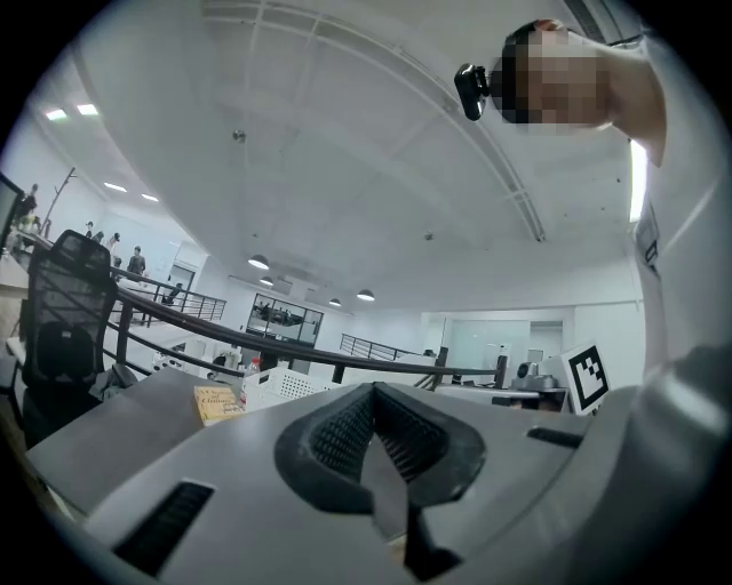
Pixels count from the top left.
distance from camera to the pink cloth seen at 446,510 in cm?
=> I don't see the pink cloth anywhere in the frame.
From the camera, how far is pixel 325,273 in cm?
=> about 627 cm
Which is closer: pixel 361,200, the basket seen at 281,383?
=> the basket seen at 281,383
